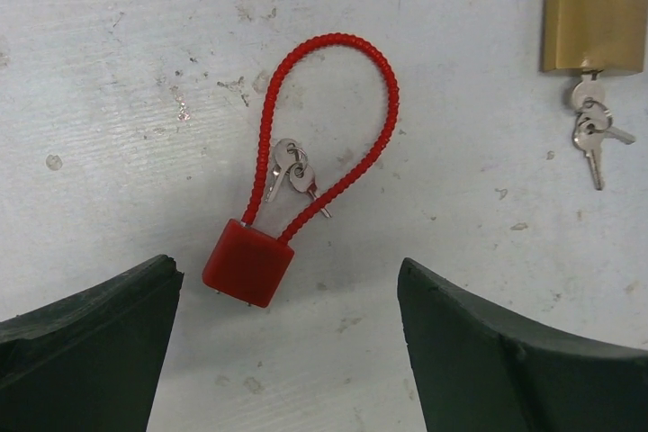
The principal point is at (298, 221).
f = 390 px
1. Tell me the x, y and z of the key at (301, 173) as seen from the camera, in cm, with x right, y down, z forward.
(0.2, -2.4, 19.4)
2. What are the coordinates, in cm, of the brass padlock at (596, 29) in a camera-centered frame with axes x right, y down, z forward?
(15.5, -10.0, 20.0)
